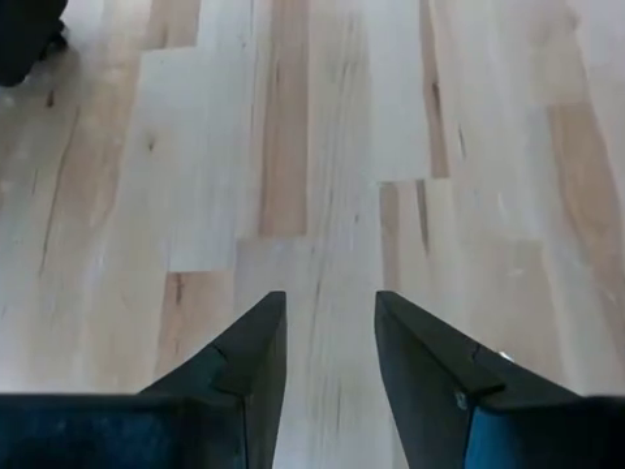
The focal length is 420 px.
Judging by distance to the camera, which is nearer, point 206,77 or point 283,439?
point 283,439

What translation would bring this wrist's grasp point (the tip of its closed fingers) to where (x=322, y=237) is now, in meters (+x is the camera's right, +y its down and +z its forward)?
(-0.001, -0.018, 0.145)

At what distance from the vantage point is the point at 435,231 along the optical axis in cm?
24.8

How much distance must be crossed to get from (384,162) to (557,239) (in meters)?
0.107

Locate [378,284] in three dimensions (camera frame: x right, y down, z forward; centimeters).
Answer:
(3.7, 2.8, 24.0)

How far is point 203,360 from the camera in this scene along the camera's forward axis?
0.221 ft

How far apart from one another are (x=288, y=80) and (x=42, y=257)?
20.6 cm

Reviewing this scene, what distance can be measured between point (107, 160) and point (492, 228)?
0.846ft

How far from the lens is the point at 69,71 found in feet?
1.079

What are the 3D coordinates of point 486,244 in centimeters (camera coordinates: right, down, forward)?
(9.8, 0.6, 24.2)

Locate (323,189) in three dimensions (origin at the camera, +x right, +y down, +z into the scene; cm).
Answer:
(0.7, -2.8, 26.5)

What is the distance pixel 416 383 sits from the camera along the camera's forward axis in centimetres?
7.9

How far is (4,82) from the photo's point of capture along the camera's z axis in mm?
260

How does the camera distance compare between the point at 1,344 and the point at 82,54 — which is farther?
the point at 82,54

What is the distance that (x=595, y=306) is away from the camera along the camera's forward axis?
0.732 feet

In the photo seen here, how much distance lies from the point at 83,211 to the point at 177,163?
0.072 m

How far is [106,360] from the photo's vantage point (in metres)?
0.243

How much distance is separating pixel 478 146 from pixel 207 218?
6.89 inches

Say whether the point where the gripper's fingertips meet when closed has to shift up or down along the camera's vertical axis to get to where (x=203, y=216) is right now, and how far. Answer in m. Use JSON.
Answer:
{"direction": "up", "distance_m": 0.031}

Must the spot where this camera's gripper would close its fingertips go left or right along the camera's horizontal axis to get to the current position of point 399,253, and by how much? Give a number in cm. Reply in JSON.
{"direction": "right", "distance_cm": 4.3}

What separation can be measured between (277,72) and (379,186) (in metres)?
0.117

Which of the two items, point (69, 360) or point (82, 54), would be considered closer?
point (69, 360)

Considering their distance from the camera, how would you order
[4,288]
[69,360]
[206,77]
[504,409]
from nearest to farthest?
[504,409] < [69,360] < [4,288] < [206,77]

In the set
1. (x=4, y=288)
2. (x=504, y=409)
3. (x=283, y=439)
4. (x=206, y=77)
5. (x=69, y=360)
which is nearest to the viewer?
(x=504, y=409)

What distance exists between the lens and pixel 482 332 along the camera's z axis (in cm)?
22.5

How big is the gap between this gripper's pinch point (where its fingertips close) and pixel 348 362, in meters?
0.128

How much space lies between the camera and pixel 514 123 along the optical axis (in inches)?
10.47
